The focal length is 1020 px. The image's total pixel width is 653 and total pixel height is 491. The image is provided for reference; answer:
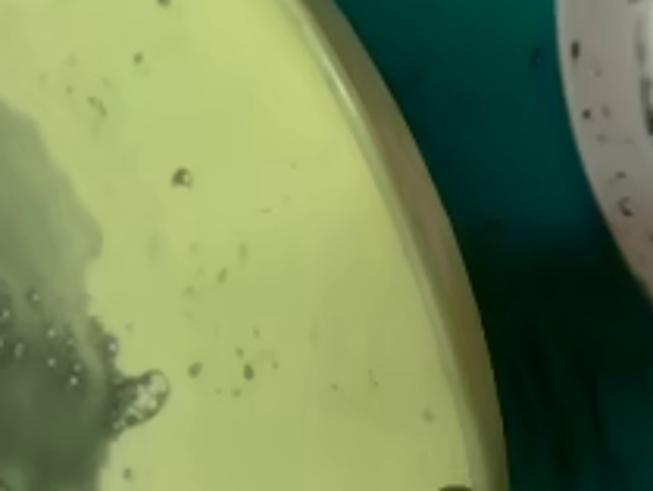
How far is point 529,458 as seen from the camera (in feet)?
0.654

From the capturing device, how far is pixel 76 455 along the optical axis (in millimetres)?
137

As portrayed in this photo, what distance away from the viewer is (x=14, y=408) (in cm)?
14.0

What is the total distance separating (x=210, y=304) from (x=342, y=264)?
20 mm

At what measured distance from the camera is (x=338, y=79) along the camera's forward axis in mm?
98

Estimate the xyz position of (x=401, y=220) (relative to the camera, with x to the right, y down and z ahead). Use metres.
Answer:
(0.008, -0.002, 0.099)

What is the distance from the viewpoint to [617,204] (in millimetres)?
178

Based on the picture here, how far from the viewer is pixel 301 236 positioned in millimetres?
112

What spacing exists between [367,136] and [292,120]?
1.4 cm

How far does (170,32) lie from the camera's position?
116 mm

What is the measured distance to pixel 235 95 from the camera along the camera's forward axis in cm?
11.3

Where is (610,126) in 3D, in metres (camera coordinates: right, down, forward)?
(0.053, -0.022, 0.182)

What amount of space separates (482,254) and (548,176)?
2.1 centimetres

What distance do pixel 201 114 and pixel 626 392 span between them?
11.2 cm

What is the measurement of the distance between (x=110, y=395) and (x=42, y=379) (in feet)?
0.036

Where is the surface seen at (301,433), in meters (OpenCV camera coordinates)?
(-0.002, 0.021, 0.118)

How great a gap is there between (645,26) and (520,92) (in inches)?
1.24

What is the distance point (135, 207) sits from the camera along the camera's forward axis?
12.5 centimetres

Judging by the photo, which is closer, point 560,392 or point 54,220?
point 54,220
